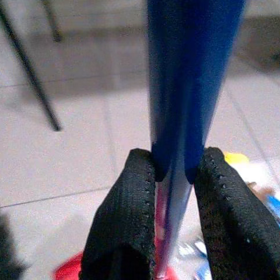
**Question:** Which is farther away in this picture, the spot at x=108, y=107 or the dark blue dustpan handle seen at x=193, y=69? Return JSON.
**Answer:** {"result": "spot at x=108, y=107"}

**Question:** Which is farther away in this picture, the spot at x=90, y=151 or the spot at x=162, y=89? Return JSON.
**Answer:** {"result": "spot at x=90, y=151"}

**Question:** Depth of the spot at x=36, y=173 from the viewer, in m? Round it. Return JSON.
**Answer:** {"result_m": 0.81}

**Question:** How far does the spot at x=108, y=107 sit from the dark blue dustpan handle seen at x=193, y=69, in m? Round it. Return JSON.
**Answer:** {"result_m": 0.92}

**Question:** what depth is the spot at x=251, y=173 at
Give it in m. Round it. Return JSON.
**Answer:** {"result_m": 0.83}

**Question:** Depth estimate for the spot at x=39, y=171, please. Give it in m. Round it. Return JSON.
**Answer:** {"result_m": 0.81}

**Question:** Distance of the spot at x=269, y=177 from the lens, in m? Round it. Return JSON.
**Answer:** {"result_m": 0.82}

